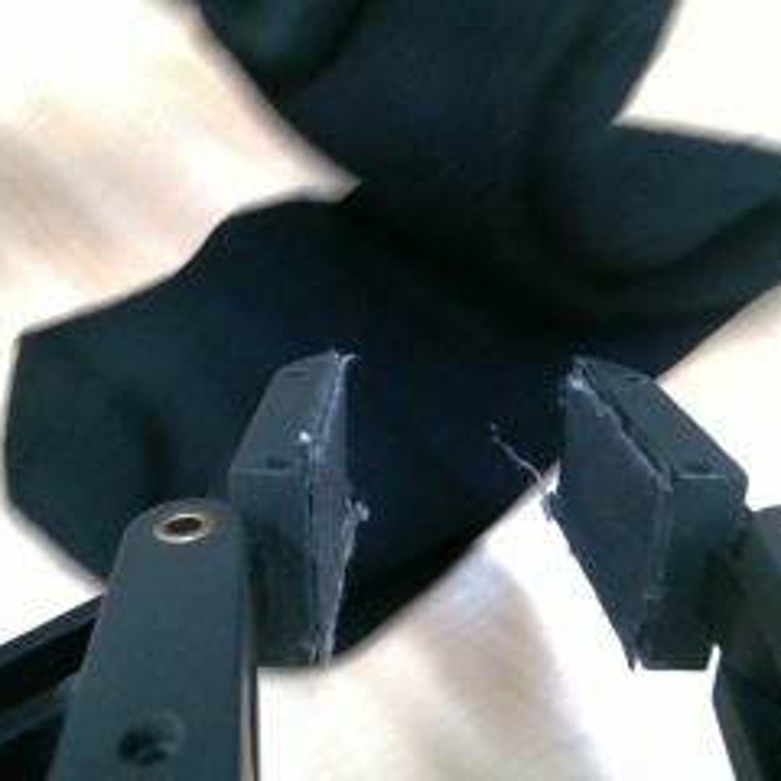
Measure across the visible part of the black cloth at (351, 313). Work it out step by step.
True size: about 13.1 cm
Opposite edges: (63, 547), (630, 88)
Apparent size = sqrt((630 - 63)^2 + (547 - 88)^2) = 729 px
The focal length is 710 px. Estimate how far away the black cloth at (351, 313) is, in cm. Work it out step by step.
Depth = focal length * true size / apparent size = 710 * 13.1 / 729 = 12.8 cm
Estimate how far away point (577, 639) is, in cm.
12.0
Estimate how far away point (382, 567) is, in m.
0.128
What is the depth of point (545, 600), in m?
0.124
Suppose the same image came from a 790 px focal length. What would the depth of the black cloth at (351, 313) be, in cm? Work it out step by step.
Depth = focal length * true size / apparent size = 790 * 13.1 / 729 = 14.2 cm
